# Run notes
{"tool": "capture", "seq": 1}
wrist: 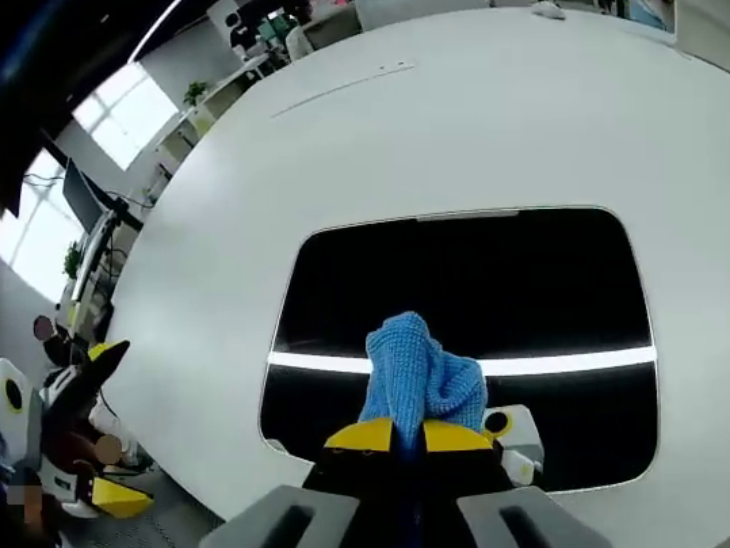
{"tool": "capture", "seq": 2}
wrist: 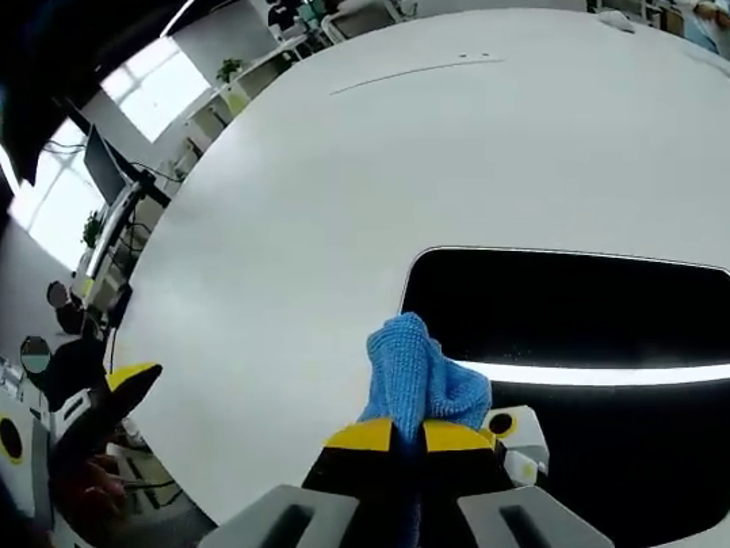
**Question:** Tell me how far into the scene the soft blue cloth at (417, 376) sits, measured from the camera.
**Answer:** 109 millimetres

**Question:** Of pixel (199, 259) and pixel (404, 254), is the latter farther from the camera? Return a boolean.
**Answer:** False

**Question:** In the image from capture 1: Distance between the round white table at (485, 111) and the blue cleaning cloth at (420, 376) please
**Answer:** 267 millimetres

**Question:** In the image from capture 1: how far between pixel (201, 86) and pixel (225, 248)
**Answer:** 4539 millimetres

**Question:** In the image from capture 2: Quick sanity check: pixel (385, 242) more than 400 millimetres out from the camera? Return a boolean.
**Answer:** False

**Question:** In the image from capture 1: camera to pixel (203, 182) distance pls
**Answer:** 485 millimetres

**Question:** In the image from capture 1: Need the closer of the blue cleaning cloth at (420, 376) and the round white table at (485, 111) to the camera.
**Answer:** The blue cleaning cloth

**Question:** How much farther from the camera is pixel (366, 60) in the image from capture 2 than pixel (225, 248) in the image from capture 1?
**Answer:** 235 millimetres

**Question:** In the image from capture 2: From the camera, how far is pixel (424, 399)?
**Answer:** 105 millimetres

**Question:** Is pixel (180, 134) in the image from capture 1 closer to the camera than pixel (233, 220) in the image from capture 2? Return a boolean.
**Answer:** False

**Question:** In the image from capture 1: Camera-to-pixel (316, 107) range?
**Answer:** 426 millimetres

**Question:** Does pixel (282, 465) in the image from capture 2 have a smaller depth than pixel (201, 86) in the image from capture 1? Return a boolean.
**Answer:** True

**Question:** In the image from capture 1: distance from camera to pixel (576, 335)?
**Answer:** 110 millimetres

